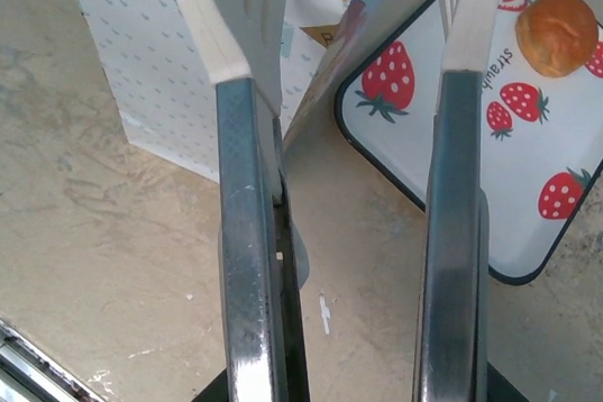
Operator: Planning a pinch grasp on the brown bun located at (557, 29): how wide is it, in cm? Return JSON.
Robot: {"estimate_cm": 8.6}
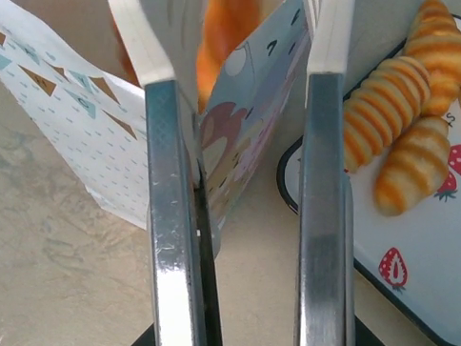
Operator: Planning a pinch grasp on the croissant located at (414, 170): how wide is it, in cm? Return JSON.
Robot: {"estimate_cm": 6.2}
